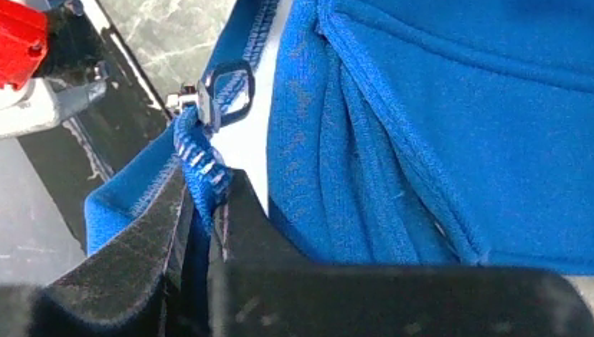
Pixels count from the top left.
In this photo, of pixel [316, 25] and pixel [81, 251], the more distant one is pixel [81, 251].
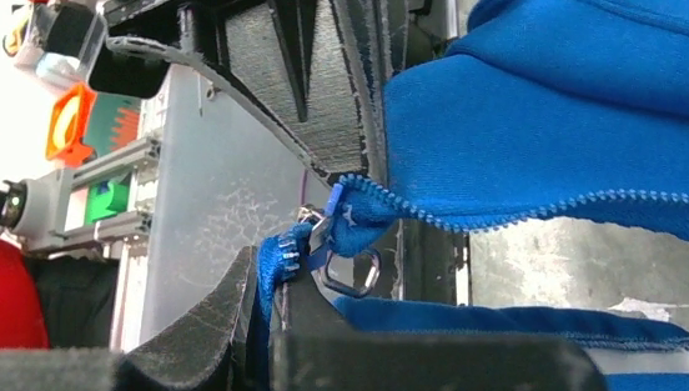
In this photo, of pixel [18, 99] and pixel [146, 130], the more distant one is pixel [18, 99].
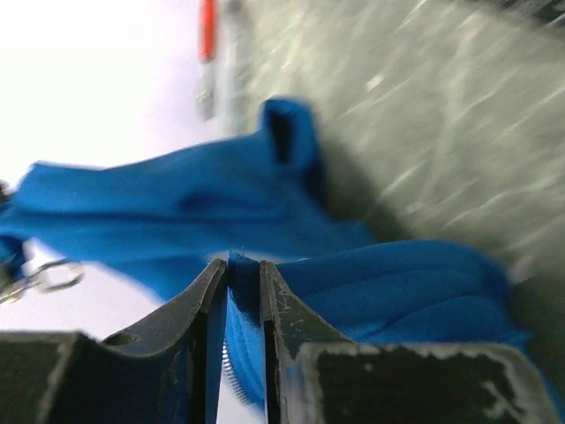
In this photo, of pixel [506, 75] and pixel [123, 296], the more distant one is pixel [123, 296].
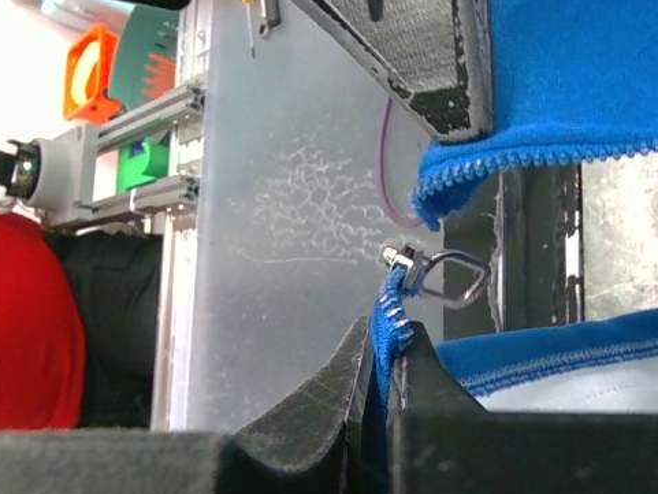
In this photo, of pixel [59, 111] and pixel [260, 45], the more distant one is pixel [59, 111].
